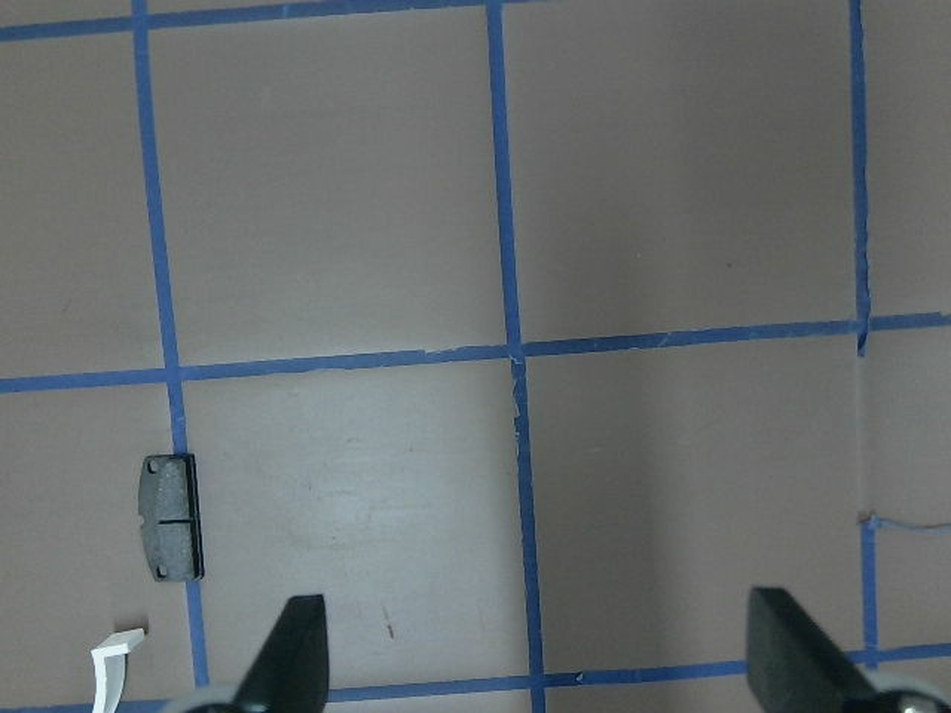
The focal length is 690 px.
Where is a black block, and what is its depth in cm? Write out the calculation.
Pixel: (171, 514)
Endpoints: (164, 455), (175, 581)
Size in the image = sqrt((175 - 164)**2 + (581 - 455)**2) = 126 px
Real size ~ 8.8 cm
Distance = focal length * real size / size in the image = 690 * 8.8 / 126 = 48.2 cm
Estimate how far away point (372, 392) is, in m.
0.481
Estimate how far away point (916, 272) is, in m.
0.476
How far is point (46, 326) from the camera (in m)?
0.477
